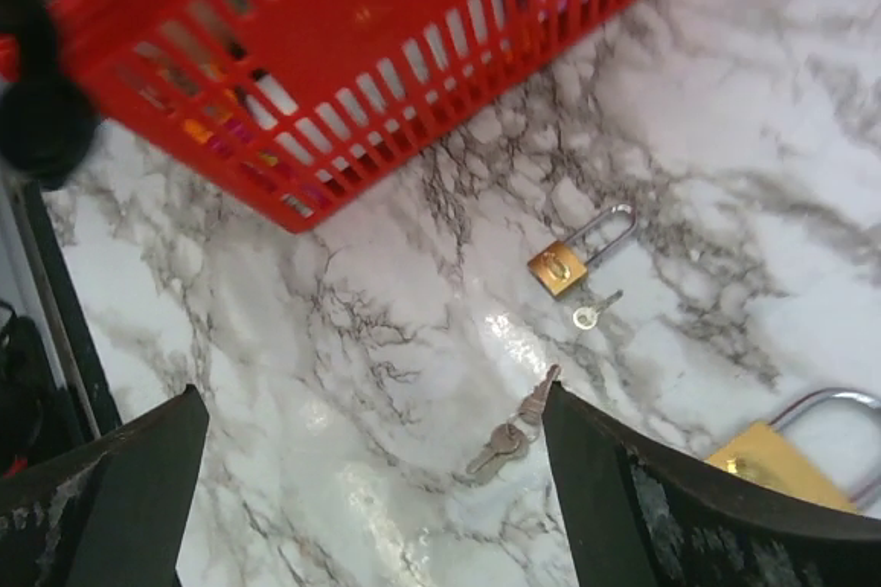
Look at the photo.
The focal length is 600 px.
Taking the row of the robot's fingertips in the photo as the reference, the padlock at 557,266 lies above it.
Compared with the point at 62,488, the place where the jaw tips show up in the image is higher.
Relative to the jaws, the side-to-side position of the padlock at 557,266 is 10.8cm to the right.
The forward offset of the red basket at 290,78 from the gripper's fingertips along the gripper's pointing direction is 23.0cm.
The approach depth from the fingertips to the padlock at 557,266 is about 19.2cm.
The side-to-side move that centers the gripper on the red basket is 5.0cm to the left.
